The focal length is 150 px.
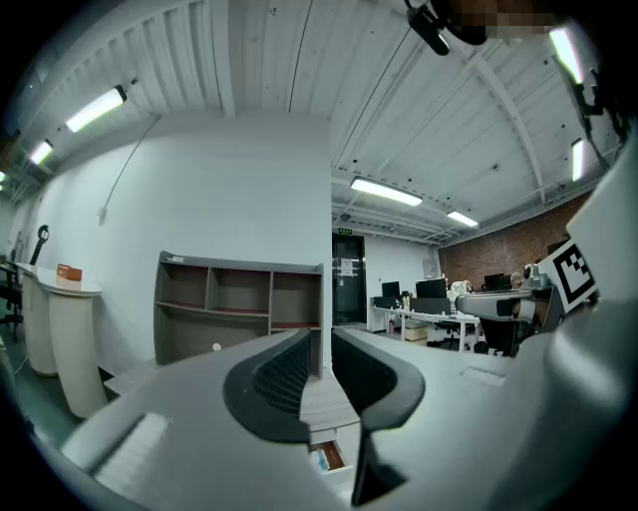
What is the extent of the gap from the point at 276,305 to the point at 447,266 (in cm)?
594.1

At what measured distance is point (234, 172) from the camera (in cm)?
89.0

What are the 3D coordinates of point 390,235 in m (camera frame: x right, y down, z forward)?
(2.042, -0.557, 4.102)

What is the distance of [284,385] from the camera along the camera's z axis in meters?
0.072

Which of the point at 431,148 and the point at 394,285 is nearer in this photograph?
the point at 431,148

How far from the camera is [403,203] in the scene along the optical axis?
9.279 feet

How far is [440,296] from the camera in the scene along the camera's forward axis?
1.915 metres

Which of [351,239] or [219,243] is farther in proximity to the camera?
[351,239]

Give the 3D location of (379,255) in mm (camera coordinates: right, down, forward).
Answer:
(1749, 52, 4240)

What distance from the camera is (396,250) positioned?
14.563 feet

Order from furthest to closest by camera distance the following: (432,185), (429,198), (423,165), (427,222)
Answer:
1. (427,222)
2. (429,198)
3. (432,185)
4. (423,165)

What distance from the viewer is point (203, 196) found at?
2.618 feet

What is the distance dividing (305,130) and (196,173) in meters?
1.006

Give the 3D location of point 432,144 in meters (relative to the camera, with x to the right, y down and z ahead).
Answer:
(1.484, -1.455, 1.441)

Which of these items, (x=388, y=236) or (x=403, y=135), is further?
(x=388, y=236)

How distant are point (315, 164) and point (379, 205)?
232.0 cm

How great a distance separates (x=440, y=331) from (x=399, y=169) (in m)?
3.955

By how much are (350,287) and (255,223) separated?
3454 millimetres

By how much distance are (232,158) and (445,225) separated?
16.511ft

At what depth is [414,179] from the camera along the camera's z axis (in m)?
2.145

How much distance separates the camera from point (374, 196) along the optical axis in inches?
106.41

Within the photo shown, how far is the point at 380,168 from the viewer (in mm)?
1732

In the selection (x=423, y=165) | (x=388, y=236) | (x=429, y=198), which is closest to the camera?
(x=423, y=165)
